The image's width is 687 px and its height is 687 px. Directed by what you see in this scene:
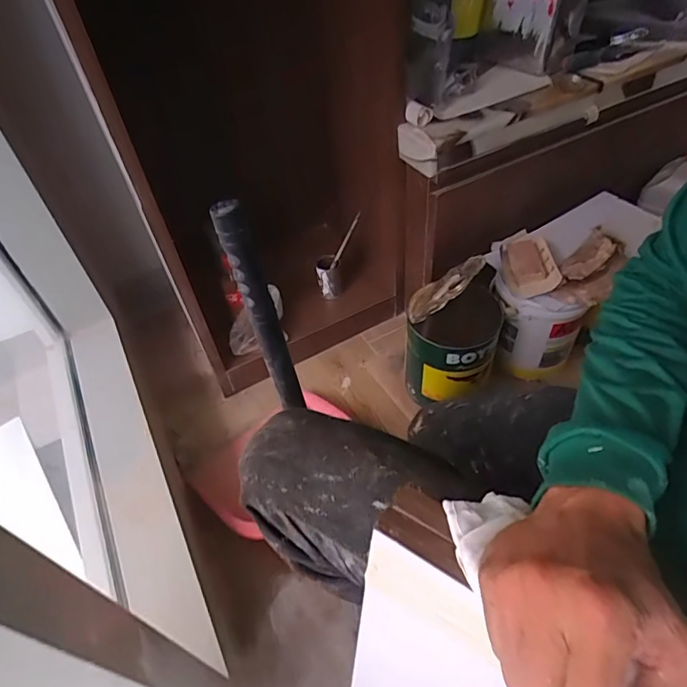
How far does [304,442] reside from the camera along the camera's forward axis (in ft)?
1.50

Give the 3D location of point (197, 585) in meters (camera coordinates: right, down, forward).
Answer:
(-0.219, 0.360, 0.741)

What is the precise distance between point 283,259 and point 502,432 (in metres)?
0.59

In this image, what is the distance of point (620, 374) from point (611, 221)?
0.81m

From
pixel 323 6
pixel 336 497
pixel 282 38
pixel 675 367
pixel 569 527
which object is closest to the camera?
pixel 569 527

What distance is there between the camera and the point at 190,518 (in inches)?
31.52

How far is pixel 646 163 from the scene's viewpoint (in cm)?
108.8

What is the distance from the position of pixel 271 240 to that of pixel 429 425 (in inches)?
20.77

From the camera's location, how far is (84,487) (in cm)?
79.9

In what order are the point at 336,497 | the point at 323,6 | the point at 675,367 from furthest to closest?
the point at 323,6
the point at 336,497
the point at 675,367

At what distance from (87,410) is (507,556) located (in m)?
0.79

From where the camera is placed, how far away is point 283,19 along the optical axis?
27.34 inches

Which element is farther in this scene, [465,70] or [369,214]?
[369,214]

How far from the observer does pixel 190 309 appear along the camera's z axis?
33.01 inches

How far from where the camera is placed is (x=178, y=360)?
1148 mm

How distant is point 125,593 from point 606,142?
1.18m

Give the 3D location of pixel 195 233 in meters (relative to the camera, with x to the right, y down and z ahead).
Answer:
(-0.326, -0.243, 1.068)

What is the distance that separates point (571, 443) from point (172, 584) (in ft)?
2.10

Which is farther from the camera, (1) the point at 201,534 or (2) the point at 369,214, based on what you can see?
(2) the point at 369,214

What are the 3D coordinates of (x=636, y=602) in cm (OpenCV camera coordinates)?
(12.8, 11.3, 21.8)

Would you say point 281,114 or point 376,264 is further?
point 376,264

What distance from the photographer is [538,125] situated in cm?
85.6

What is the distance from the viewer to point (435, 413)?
31.41 inches
